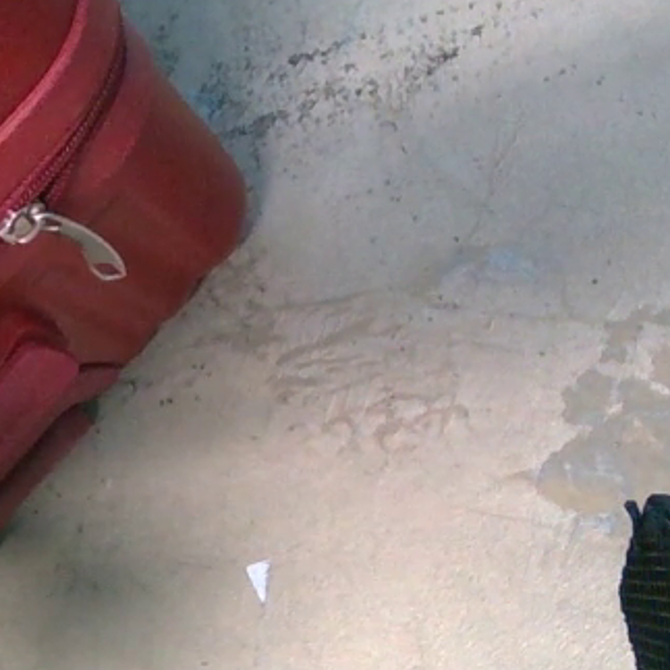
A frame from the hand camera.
Which lateral direction should the end effector move to line up with the red zip at (44, 183)?
A) right
B) left
B
Along the gripper's pointing axis, does a displacement of 70mm leave the fingertips short of the plane level with the red zip at (44, 183)?
A) No
B) Yes
B
